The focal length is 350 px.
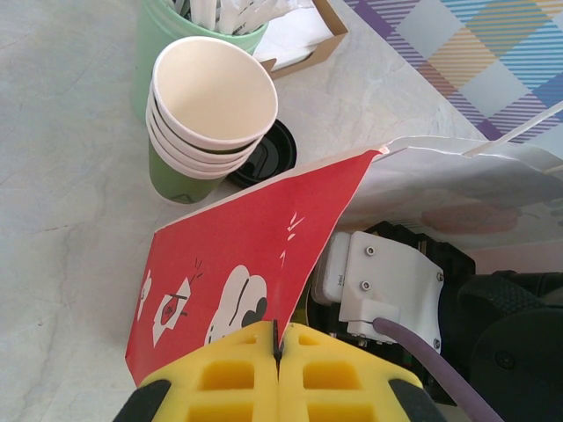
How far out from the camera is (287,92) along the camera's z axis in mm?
480

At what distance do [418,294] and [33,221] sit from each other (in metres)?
0.317

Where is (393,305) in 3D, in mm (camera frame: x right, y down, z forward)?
(63, 50, 185)

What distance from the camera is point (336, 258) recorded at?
19.9cm

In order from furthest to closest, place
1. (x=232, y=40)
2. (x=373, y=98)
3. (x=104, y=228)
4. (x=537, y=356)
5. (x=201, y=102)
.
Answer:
(x=373, y=98)
(x=104, y=228)
(x=201, y=102)
(x=232, y=40)
(x=537, y=356)

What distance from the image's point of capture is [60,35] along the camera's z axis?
371 mm

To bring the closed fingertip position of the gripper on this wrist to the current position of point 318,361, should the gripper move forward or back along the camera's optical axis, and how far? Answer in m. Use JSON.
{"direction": "back", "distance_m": 0.022}

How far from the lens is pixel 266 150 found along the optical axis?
40.8cm

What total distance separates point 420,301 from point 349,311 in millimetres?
41

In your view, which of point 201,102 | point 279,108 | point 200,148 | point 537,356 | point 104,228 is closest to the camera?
point 537,356

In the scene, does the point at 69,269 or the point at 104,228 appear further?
the point at 104,228

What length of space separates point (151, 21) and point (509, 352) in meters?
0.302

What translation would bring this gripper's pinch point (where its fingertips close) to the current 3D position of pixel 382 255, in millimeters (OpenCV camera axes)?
(59, -11, 104)

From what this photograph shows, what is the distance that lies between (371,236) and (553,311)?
9.6 cm

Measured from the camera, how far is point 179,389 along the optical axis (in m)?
0.060

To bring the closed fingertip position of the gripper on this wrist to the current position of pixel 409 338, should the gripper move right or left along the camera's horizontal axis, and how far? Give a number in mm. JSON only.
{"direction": "right", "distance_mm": 54}

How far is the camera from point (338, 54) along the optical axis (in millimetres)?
555

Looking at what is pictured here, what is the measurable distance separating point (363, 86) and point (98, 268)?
46.2cm

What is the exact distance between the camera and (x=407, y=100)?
590 millimetres

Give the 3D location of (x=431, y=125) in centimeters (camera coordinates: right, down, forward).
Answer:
(26.8, -15.0, 59.4)

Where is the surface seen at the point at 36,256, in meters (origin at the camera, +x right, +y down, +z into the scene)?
(-0.207, 0.038, 0.295)

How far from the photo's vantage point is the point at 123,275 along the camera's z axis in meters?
0.318

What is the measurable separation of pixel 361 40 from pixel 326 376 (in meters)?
0.633

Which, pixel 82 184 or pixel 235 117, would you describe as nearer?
pixel 235 117

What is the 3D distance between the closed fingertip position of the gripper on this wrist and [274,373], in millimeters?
27

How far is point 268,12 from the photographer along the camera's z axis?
9.47 inches

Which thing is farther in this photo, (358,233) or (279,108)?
(279,108)
